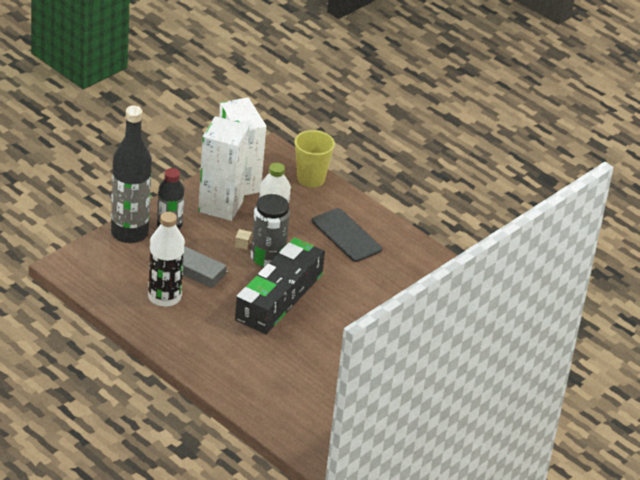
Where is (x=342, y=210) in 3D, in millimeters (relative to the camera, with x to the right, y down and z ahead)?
(46, -60, 4470)

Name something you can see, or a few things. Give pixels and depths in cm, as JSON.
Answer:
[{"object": "box", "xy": [279, 285], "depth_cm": 418.9}, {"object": "cup", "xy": [313, 157], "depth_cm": 446.8}]

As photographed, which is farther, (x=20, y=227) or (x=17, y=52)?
(x=17, y=52)

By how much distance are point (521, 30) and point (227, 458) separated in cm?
207.5

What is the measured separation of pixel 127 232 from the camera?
4.329 meters

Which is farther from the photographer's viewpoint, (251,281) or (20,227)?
(20,227)

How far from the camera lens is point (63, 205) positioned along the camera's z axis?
5860mm

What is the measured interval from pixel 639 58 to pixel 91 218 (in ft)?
6.033

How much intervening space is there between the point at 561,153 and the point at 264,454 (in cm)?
248.6

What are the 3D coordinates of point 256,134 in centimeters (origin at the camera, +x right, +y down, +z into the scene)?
(-12.8, -21.3, 440.0)

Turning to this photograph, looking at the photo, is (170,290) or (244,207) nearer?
(170,290)

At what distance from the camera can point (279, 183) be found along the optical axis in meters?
4.325

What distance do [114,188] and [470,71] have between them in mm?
2411

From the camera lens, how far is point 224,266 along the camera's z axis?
14.028 feet

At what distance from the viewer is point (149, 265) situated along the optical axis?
4181 millimetres

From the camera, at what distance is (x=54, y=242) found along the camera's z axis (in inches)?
225.99

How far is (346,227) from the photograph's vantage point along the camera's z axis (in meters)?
4.429

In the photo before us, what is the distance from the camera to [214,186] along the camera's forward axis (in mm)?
4385
